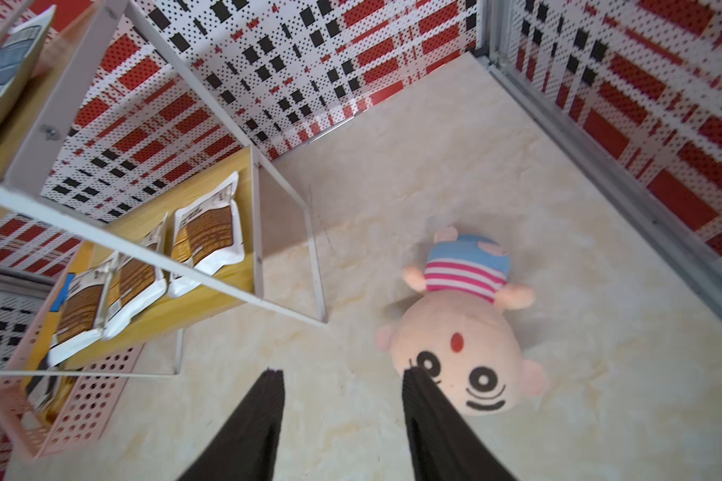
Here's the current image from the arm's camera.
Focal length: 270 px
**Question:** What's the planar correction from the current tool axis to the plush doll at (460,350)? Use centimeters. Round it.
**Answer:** 10 centimeters to the right and 10 centimeters down

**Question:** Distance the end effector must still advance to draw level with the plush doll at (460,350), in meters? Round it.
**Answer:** Around 0.11 meters

